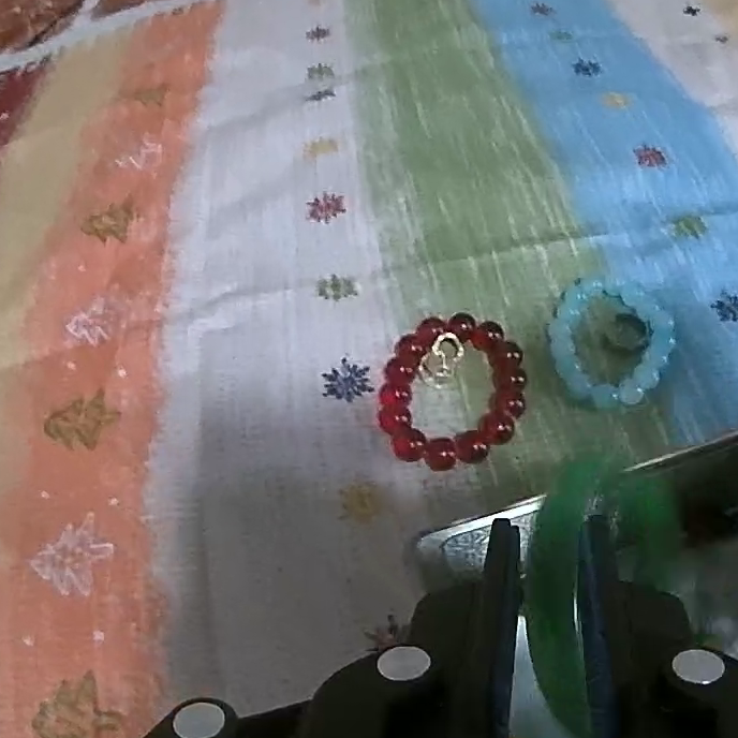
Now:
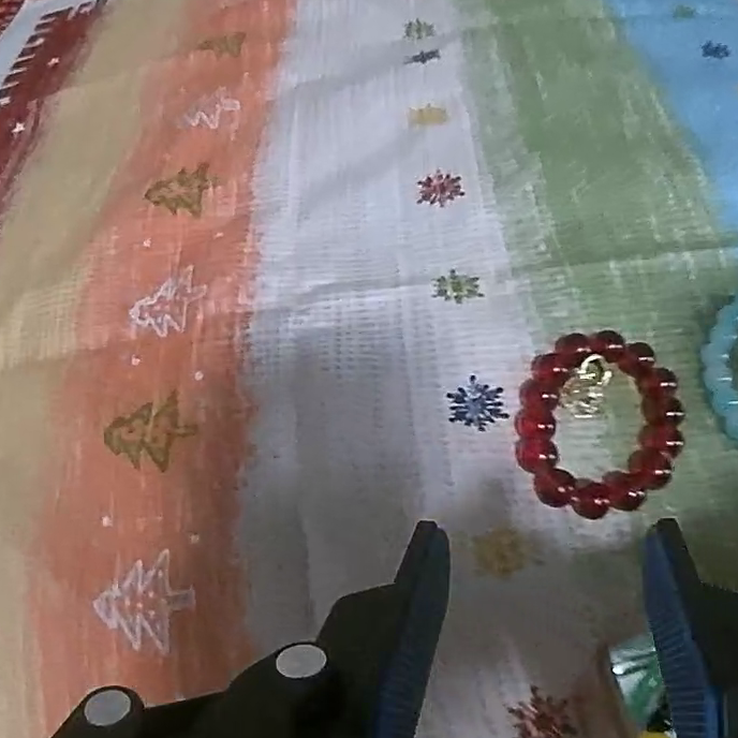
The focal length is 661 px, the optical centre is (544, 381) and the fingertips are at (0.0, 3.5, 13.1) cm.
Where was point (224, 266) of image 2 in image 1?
[145, 282]
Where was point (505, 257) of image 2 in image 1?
[379, 260]
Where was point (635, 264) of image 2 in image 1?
[491, 258]
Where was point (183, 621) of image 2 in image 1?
[102, 569]
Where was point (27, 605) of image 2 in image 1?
out of view
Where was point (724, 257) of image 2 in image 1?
[575, 246]
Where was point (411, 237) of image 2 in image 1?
[300, 249]
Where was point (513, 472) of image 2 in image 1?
[375, 434]
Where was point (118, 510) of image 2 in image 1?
[54, 485]
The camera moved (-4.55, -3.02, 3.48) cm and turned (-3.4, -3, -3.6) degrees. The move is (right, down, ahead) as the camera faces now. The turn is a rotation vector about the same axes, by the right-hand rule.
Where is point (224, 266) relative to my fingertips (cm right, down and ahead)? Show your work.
In image 1: (145, 282)
Lens distortion: too large to triangulate
Estimated depth ~ 27.0 cm
Right of the camera ~ -14.5 cm
Down from the camera ~ -5.2 cm
From the fingertips = (right, down, depth) - fingertips = (-14.5, -5.2, 27.0) - (0.0, 3.5, 13.1) = (-14.5, -8.7, 13.9) cm
Between the fingers? no
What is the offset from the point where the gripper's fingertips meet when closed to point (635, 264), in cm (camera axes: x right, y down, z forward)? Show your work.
In image 1: (491, 258)
Lens distortion: small
Corrected for the turn = (491, 258) rotated by (3.4, 3, 3.6) degrees = (534, 215)
Shift in x = 534 - 635 = -101 px
Pixels from centre = 534 - 544 = -10 px
Depth = (focal length * move right - pixels from centre * move ahead) / shift = (661 * (-4.55) - (-10) * 3.48) / (-101) = (-3007.55 - (-34.8)) / (-101) = -2972.75 / (-101) = 29.4 cm
Right of the camera = (x - centre x) * depth / focal length = (635 - 544) * 29.4 / 661 = 4.0 cm
Down from the camera = (y - centre y) * depth / focal length = (264 - 381) * 29.4 / 661 = -5.2 cm
From the fingertips = (right, down, depth) - fingertips = (4.0, -5.2, 29.4) - (0.0, 3.5, 13.1) = (4.0, -8.7, 16.3) cm
Between the fingers? no
